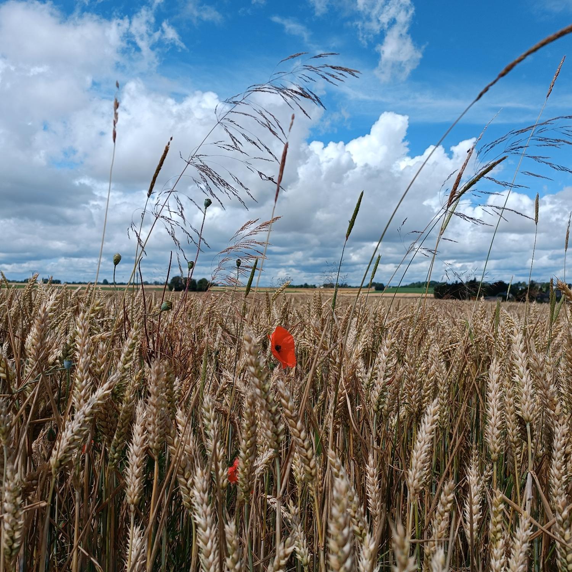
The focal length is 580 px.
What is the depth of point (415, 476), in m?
0.486
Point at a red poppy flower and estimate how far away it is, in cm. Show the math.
Pixel: (283, 346)
Edge pixels: (276, 326), (289, 367)
Apparent span = √((289 - 276)² + (367 - 326)²) = 43 px
Actual span ≈ 5.5 cm
Distance from the camera = focal length × actual span / apparent span = 580 × 5.5 / 43 = 74.2 cm
